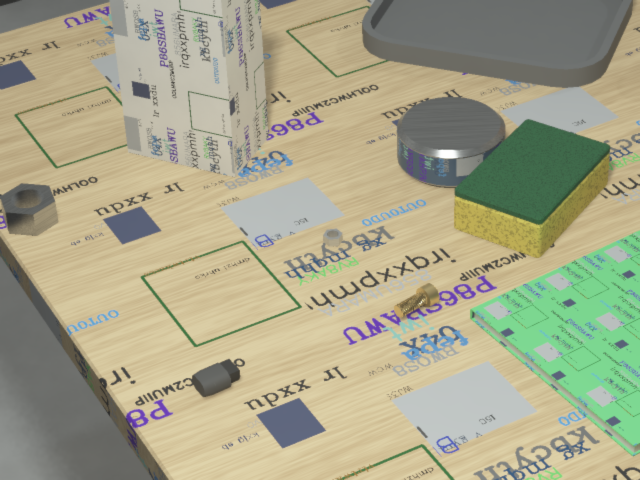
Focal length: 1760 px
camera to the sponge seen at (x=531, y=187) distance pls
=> Maybe 1.30 metres.
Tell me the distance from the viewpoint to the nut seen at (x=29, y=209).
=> Somewhere near 1.33 metres.
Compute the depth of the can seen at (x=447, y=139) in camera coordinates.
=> It's 1.36 metres away.
